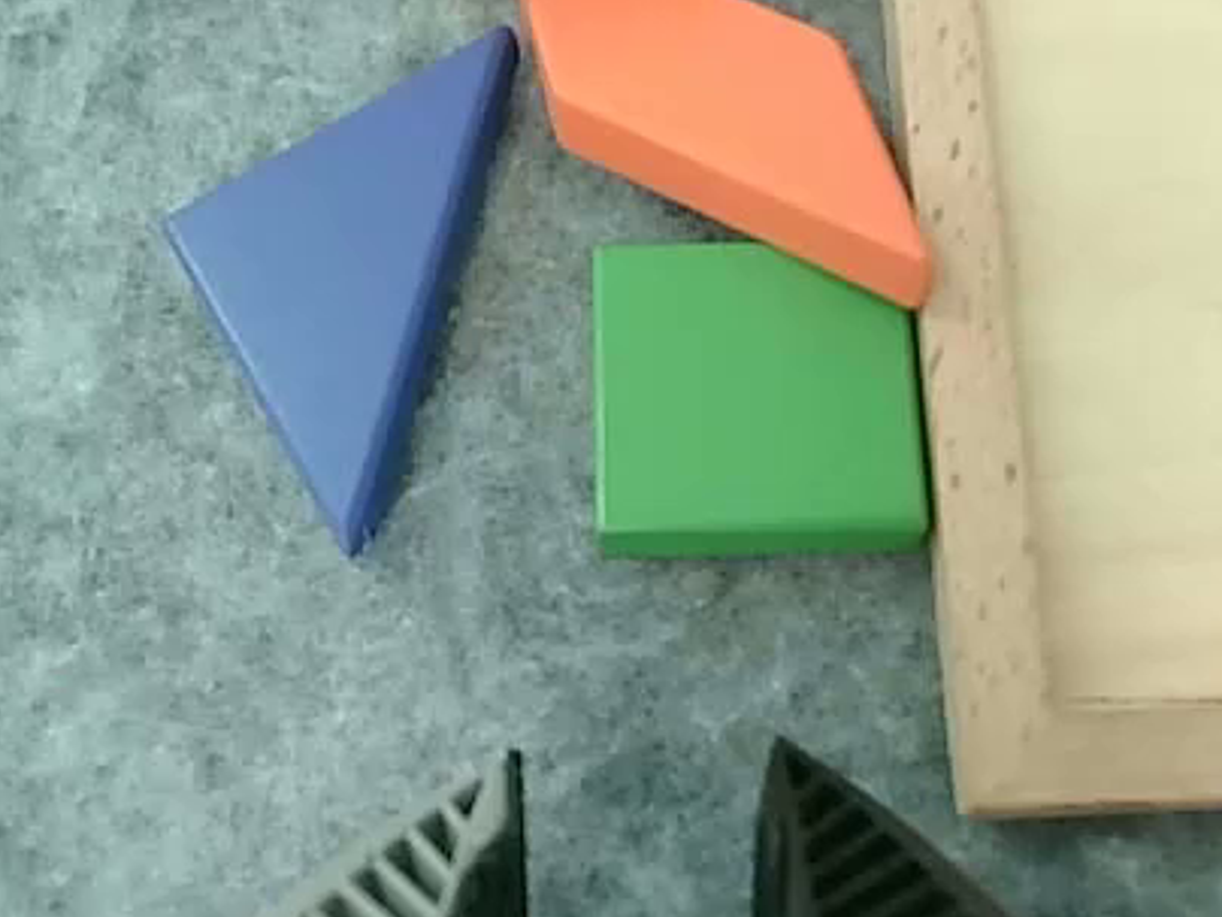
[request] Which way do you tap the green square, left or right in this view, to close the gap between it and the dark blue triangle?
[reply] Left
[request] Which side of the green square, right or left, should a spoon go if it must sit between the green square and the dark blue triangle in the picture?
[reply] Left
